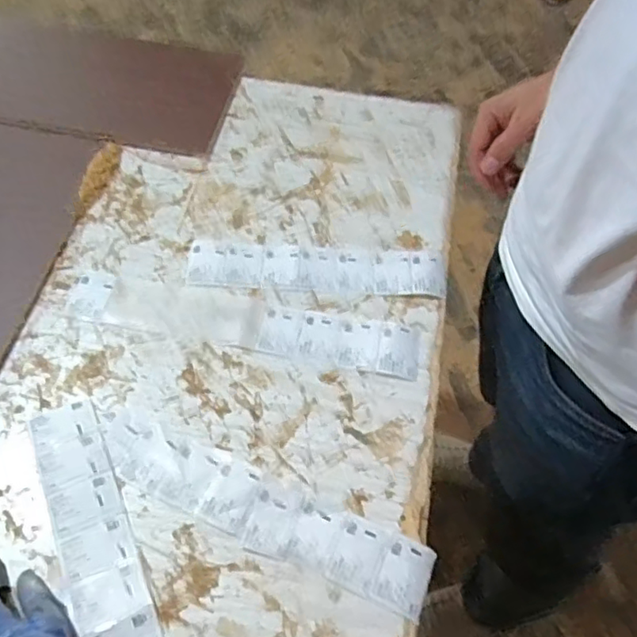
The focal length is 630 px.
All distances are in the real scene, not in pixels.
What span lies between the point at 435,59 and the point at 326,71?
0.398 metres

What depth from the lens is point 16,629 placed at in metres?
0.472

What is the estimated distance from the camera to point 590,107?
486 millimetres

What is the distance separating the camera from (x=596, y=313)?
1.704ft

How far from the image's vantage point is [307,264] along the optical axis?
0.717 metres

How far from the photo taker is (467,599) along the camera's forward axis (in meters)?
1.173

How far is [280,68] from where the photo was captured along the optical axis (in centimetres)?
230.5

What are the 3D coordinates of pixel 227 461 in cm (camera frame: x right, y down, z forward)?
(-8.5, 13.3, 58.4)

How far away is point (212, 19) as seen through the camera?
2.467 m

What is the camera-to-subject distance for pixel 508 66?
7.406 feet

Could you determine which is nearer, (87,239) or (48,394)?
(48,394)

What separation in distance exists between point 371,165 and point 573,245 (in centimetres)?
35.1

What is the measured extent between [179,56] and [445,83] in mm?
1494

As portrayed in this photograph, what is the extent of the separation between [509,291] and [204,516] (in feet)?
1.250

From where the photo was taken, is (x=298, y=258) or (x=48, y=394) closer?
(x=48, y=394)

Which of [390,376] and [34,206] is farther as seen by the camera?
[34,206]

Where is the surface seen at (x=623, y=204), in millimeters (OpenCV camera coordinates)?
(225, -85, 462)

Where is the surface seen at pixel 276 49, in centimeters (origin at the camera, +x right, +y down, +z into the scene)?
(-15.9, -101.0, 235.1)

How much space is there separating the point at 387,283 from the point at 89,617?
435 millimetres

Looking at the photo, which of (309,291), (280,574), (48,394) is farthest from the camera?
(309,291)

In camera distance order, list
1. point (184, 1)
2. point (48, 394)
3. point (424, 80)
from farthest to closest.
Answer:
point (184, 1)
point (424, 80)
point (48, 394)

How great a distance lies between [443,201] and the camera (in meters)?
0.779

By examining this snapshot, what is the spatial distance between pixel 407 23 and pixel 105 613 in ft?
7.820
